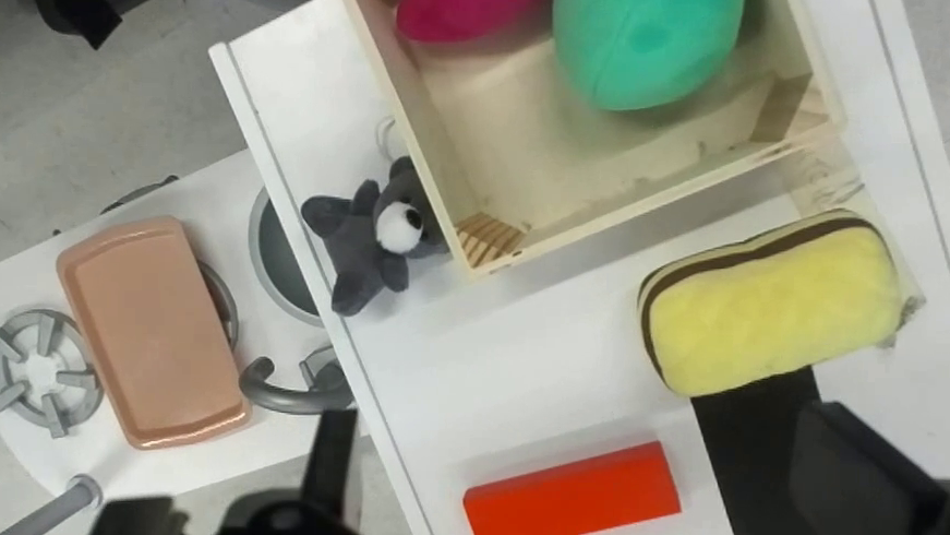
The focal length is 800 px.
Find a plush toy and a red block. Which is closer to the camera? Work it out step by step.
Plush toy: pixel (771, 302), depth ≈ 27.9 cm
Red block: pixel (575, 499), depth ≈ 35.2 cm
Comparison: 27.9 < 35.2
Closer to the camera: plush toy
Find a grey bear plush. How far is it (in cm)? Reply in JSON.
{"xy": [379, 236], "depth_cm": 31.9}
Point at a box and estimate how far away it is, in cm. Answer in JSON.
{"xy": [548, 166], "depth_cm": 33.1}
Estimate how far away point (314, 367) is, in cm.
78.5
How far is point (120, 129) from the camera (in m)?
1.279
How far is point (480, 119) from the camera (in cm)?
33.3
